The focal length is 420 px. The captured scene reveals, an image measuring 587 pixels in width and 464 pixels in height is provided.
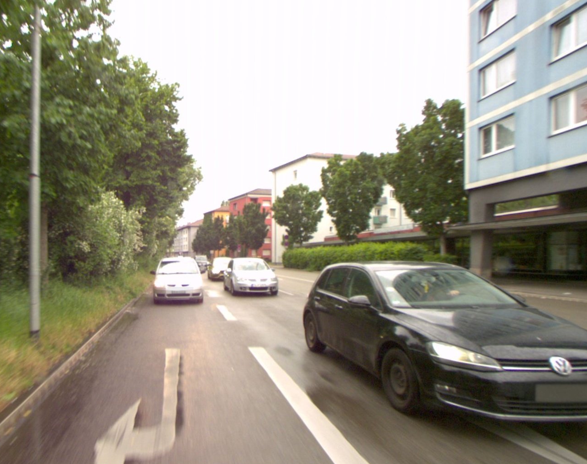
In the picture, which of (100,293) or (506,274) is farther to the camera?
(506,274)

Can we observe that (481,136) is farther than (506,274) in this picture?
No

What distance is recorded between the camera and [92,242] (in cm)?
1079

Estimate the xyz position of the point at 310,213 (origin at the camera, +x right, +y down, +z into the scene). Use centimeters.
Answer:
(116, -200, 5135)

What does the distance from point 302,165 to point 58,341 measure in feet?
190

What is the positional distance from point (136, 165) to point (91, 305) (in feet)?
44.7

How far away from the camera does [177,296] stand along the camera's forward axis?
12590 mm

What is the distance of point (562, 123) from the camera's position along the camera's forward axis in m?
19.3

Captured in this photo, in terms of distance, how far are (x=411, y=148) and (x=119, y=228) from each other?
1792 cm

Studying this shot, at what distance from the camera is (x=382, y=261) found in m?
30.5

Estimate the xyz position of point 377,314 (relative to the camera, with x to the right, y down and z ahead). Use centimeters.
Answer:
(90, 99, 530)

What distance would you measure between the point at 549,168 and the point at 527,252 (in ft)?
27.0

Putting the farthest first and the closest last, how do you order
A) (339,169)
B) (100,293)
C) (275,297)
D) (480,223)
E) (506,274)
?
(339,169)
(506,274)
(480,223)
(275,297)
(100,293)

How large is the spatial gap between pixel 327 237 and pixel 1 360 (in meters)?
52.5

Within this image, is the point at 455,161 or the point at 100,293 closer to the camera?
the point at 100,293

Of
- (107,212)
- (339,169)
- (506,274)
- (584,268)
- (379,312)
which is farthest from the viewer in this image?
(339,169)

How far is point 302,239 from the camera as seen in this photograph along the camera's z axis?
53182 mm

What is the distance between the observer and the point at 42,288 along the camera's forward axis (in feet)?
26.8

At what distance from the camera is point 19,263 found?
9.18 meters

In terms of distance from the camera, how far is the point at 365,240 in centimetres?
4064

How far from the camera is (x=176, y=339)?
7.91 meters

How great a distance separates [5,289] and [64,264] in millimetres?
3717

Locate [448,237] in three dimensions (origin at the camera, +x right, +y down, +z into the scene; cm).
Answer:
(822, 45, 2736)
